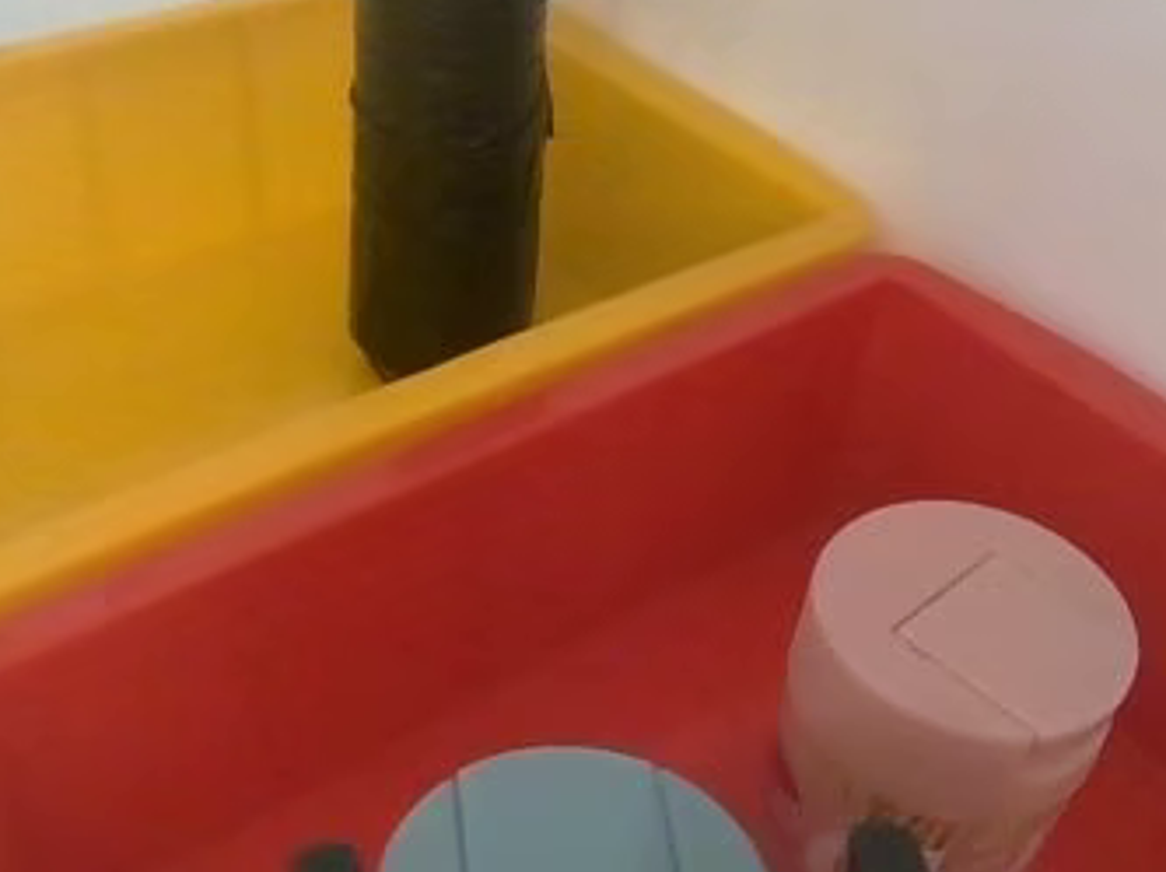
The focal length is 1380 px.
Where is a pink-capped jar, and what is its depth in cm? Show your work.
Pixel: (961, 663)
Edge pixels: (786, 707), (1076, 790)
Span in pixels = sqrt((1076 - 786)**2 + (790 - 707)**2) = 302 px
True span ~ 4.3 cm
Distance from the camera = focal length * true span / span in pixels = 1380 * 4.3 / 302 = 19.6 cm
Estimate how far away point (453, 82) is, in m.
0.286
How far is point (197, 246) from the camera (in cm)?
38.3
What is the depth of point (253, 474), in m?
0.232
